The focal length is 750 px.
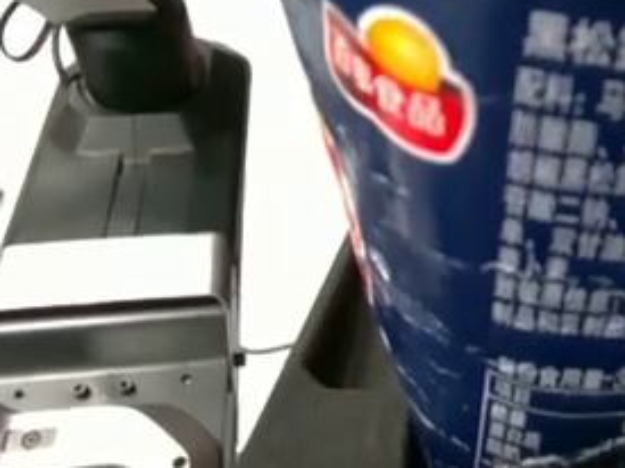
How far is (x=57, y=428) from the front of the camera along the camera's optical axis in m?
0.416

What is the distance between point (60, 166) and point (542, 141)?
518 mm

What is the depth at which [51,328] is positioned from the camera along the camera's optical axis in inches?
17.85

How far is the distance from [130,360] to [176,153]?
144 millimetres

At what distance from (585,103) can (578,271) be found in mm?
14

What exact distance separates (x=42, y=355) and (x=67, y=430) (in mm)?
56

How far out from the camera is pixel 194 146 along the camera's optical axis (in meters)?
0.528

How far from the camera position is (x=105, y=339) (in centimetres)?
45.1

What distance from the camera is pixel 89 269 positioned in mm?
469

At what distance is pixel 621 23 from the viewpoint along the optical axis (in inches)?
1.43

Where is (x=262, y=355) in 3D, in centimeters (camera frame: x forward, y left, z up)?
(47.3, 2.7, -7.3)

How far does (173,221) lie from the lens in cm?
48.8

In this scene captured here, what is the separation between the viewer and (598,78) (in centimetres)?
3.9

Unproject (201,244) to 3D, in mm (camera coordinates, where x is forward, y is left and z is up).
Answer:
(476, 64, -6)

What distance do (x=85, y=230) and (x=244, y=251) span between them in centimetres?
9.5

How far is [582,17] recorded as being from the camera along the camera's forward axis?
0.037 m

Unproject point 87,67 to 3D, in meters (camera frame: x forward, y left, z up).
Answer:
(0.519, 0.142, 0.109)
